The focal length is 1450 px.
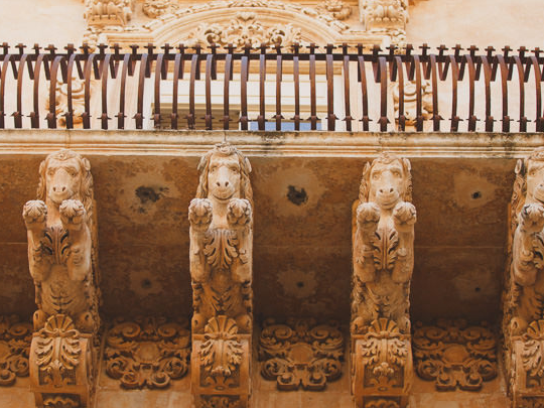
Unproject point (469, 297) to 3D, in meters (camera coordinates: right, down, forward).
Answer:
(1.26, 0.60, 9.30)

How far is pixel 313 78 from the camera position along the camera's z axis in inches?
364

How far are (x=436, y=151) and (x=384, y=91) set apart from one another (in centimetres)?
62

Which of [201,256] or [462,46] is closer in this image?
[201,256]

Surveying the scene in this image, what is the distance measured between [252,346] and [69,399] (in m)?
1.23

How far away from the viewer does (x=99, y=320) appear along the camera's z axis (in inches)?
356

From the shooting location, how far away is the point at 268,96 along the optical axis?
36.8 ft

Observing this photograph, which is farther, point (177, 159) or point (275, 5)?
point (275, 5)

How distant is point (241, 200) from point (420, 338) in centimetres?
172

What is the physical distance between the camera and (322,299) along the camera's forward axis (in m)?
9.33

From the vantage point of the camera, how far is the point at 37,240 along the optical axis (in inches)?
328

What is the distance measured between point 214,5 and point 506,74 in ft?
11.7

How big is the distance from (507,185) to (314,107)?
1.28 meters

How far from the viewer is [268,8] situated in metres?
12.1

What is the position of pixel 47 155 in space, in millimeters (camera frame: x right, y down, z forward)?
(-1359, -293, 8754)

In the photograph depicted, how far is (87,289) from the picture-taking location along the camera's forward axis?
8.69m

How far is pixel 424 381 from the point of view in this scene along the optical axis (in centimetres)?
904

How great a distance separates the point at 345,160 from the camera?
28.9 feet

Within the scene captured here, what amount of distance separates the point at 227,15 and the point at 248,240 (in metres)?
4.06

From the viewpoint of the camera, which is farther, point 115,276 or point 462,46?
point 462,46

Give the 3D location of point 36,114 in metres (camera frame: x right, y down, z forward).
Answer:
(-1.50, -0.57, 9.22)
